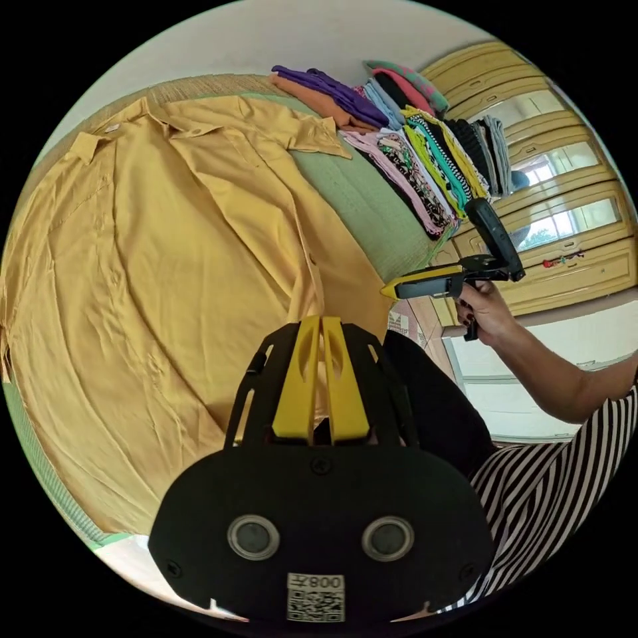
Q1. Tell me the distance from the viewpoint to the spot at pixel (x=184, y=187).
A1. 7 inches

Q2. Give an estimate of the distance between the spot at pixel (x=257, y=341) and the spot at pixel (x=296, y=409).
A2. 6 inches

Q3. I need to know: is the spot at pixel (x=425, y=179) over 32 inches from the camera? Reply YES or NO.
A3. NO

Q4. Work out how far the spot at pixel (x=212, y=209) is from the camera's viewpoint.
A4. 8 inches

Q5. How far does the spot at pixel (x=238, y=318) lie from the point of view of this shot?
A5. 8 inches

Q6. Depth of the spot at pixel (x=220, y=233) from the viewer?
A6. 8 inches

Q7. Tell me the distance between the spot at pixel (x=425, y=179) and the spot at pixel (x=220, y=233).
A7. 24 inches

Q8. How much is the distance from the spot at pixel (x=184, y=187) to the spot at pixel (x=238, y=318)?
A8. 9 inches

